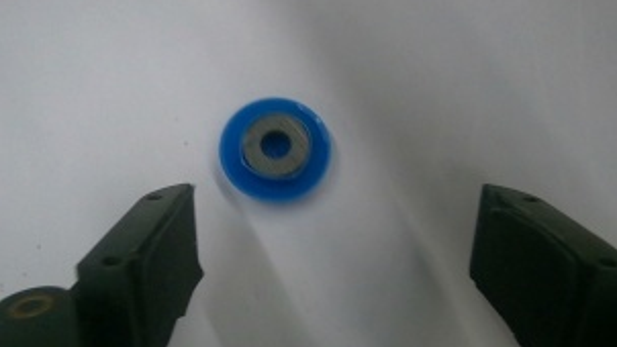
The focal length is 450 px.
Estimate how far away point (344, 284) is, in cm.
11.6
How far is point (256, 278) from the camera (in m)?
0.116
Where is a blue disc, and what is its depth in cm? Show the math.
Position in the image: (287, 186)
Opposite edges: (221, 150), (329, 150)
Apparent size = 329 - 221 = 108 px
Physical size: about 2.9 cm
Distance = focal length * physical size / apparent size = 450 * 2.9 / 108 = 12.1 cm
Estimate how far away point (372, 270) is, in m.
0.118
